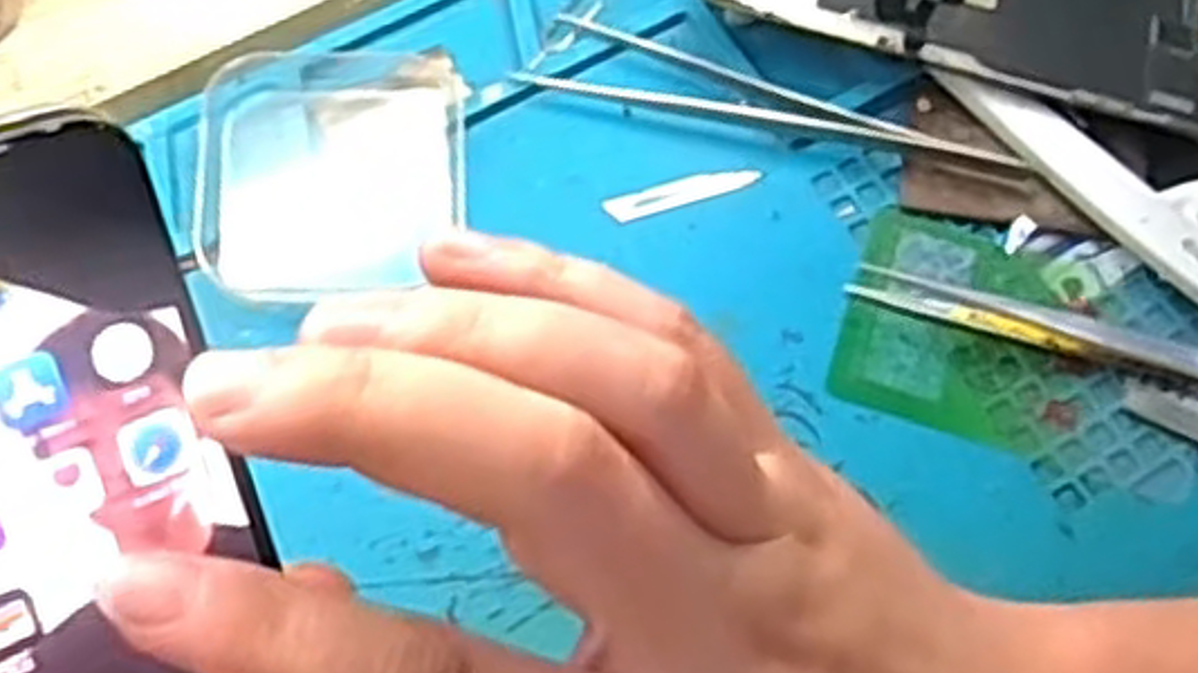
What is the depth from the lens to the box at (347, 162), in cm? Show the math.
Opposite edges: (196, 183), (467, 183)
Physical size across the view ≈ 6.6 cm
Size in the image = 467 − 196 = 271 px
Focal length ≈ 1420 px
Distance = focal length × physical size / size in the image = 1420 × 6.6 / 271 = 34.6 cm
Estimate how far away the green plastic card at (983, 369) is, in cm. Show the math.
Opposite edges: (845, 305), (1100, 386)
Physical size across the view ≈ 6.4 cm
Size in the image = √((1100 − 845)² + (386 − 305)²) = 268 px
Distance = focal length × physical size / size in the image = 1420 × 6.4 / 268 = 33.9 cm
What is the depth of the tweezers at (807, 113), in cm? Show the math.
Opposite edges: (509, 75), (1027, 168)
Physical size across the view ≈ 13.6 cm
Size in the image = √((1027 − 509)² + (168 − 75)²) = 526 px
Distance = focal length × physical size / size in the image = 1420 × 13.6 / 526 = 36.7 cm
